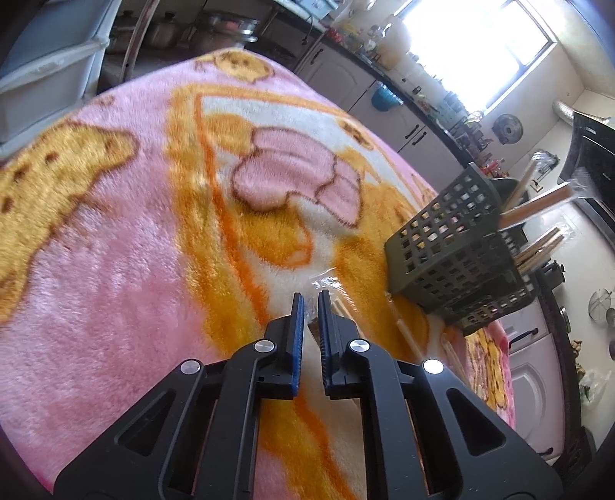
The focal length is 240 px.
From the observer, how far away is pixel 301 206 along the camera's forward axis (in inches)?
7.26

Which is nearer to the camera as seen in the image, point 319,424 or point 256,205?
point 319,424

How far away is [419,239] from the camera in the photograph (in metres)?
0.194

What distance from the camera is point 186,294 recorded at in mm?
101

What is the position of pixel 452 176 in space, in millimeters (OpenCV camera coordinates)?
(967, -459, 1318)

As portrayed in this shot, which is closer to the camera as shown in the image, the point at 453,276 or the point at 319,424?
the point at 319,424

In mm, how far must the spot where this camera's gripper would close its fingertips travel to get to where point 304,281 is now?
21

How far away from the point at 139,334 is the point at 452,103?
7.197 ft

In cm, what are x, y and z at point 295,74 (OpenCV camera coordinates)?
(-7.4, -106.0, 119.3)

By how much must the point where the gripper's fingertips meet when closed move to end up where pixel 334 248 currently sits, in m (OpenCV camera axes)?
(0.021, -0.033, 0.052)

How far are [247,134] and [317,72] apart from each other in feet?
4.487

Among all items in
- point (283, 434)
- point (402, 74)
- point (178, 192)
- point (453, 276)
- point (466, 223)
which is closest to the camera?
point (283, 434)

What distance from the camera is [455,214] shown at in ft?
0.546

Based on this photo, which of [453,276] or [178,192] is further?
[453,276]

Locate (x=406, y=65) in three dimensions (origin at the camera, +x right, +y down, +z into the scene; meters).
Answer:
(0.803, -1.442, 1.373)

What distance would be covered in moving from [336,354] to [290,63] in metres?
1.499

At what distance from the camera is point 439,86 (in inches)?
54.30

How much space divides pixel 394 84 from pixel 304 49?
584mm

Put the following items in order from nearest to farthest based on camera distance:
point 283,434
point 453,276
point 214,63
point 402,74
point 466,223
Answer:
point 283,434 < point 466,223 < point 453,276 < point 214,63 < point 402,74

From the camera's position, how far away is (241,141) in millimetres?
191

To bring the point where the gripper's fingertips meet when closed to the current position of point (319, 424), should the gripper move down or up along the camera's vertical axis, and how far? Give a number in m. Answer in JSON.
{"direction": "down", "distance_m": 0.059}

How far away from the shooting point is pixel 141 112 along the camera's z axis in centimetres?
13.9

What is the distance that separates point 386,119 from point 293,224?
4.596 feet

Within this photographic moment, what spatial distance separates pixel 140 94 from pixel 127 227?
15.6cm

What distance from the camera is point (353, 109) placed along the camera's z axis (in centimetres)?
126.8

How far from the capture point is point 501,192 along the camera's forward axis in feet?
0.573

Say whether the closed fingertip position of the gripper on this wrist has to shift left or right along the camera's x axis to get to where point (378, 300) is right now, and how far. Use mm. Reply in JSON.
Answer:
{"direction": "right", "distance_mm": 57}
